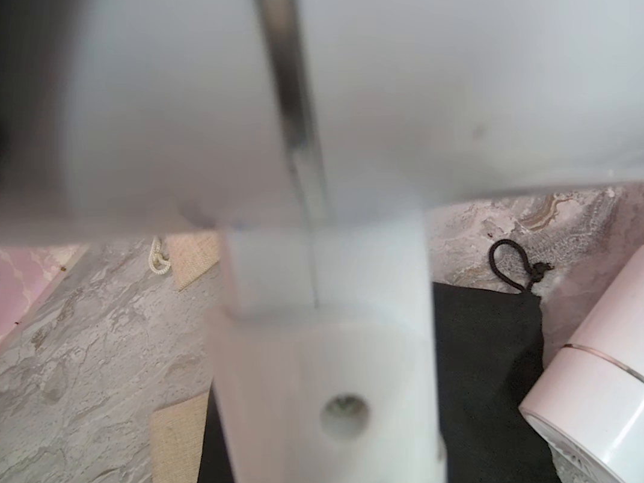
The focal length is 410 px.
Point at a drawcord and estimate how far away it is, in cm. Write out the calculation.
Position in the image: (534, 270)
Endpoints: (489, 248), (539, 281)
Size in the image = √((539 − 489)² + (281 − 248)²) = 60 px
Actual size ≈ 4.0 cm
Depth = focal length × actual size / size in the image = 410 × 4.0 / 60 = 27.3 cm
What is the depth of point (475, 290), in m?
0.268
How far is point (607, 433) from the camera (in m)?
0.174
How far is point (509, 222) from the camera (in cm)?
29.6
